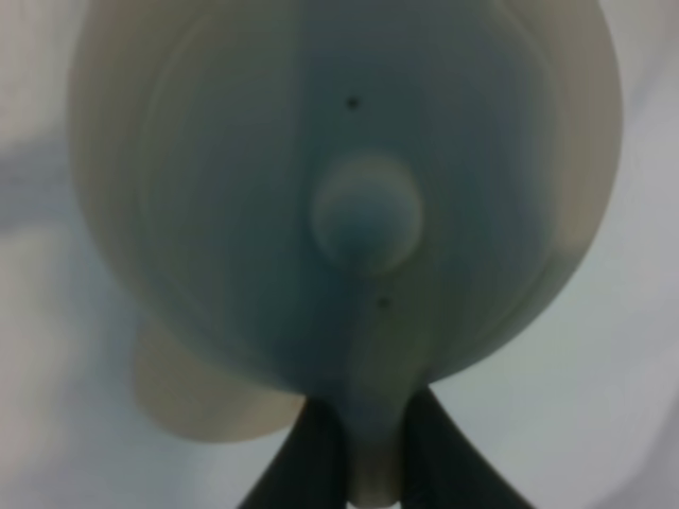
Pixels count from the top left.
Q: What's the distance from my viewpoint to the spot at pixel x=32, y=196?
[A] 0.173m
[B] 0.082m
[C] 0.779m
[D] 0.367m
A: [A] 0.173m
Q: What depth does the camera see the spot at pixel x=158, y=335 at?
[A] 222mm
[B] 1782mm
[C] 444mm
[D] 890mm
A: [A] 222mm
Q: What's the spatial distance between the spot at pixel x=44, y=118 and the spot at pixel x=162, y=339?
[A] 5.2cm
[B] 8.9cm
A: [B] 8.9cm
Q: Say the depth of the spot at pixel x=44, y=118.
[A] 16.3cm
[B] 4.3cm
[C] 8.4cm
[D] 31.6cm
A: [A] 16.3cm
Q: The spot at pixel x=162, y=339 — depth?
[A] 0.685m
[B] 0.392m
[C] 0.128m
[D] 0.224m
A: [D] 0.224m
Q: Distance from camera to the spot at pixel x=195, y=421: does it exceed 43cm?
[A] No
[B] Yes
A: [A] No
